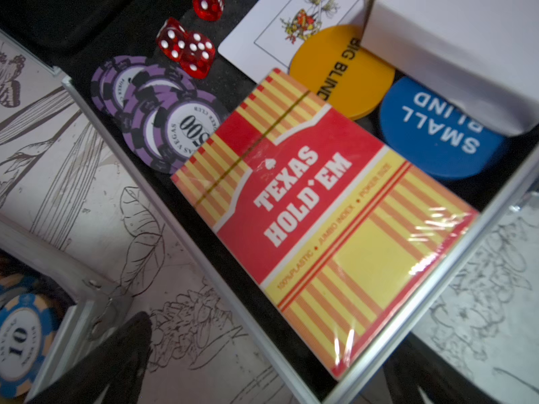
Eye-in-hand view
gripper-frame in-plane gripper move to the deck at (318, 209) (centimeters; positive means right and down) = [+1.9, -4.8]
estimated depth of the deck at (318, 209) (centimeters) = 8.1
